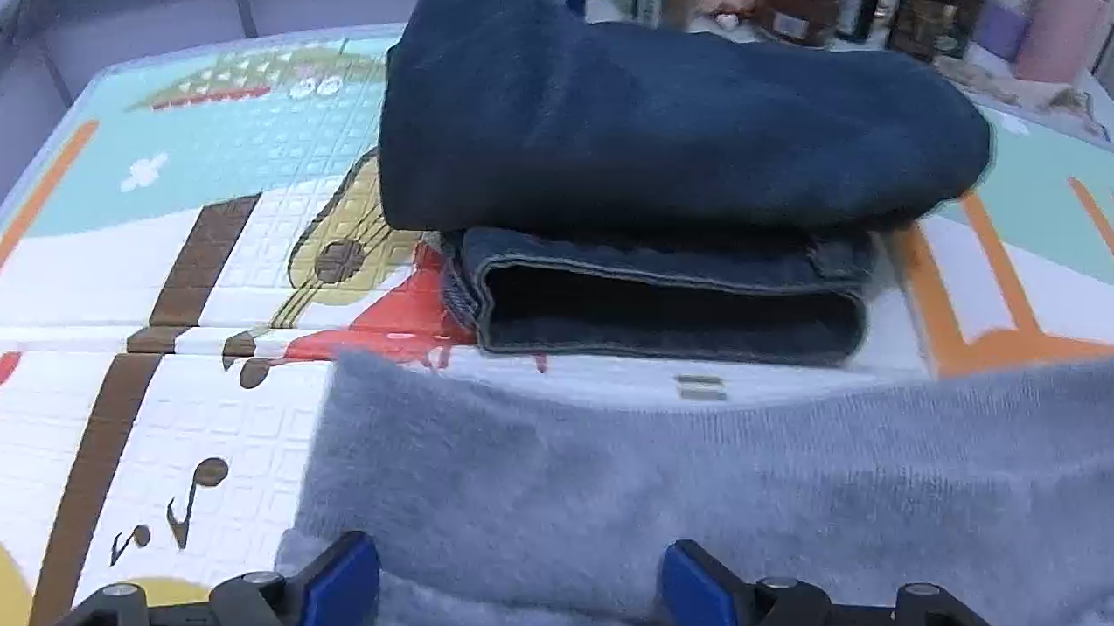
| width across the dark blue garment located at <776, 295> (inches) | 1.9 |
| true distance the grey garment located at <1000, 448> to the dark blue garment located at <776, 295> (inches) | 4.2 |
